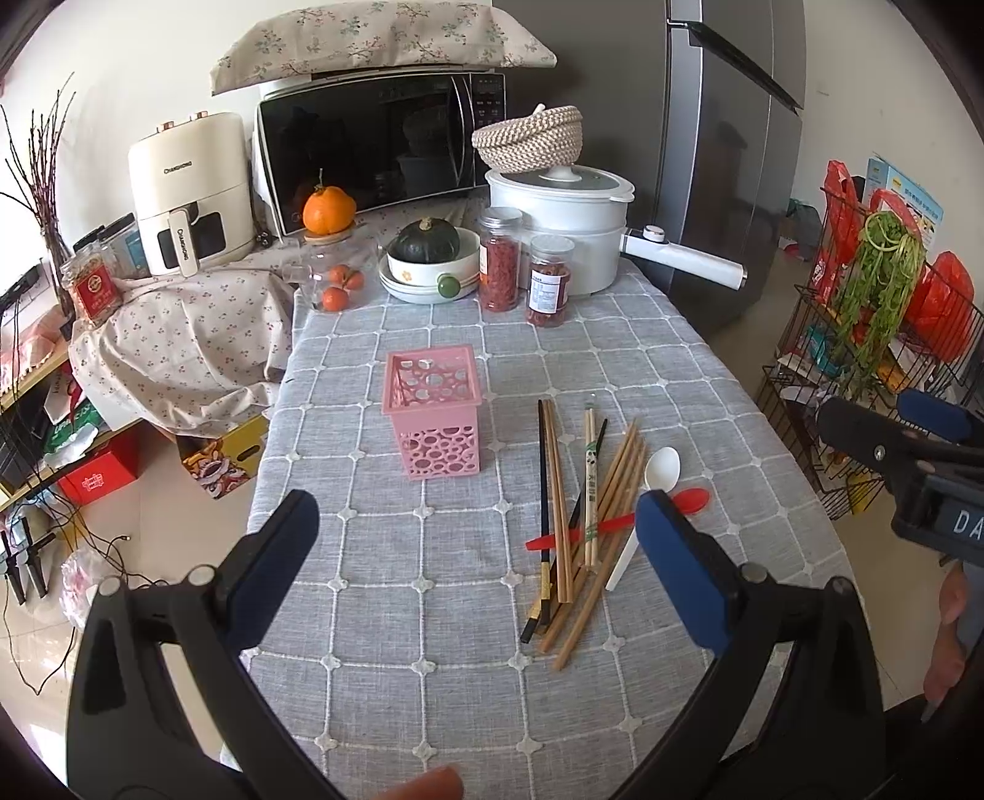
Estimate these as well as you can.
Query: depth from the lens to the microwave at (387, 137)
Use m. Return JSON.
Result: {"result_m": 0.525}
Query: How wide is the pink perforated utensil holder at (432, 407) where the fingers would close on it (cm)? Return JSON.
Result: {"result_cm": 6.7}
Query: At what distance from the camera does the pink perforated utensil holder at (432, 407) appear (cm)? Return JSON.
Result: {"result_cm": 28.1}
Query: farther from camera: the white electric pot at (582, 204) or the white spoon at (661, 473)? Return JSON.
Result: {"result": "white electric pot"}
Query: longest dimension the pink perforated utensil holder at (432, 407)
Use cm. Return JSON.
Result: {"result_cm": 11.5}
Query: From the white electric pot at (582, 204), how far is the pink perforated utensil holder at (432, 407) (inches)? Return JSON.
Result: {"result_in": 13.9}
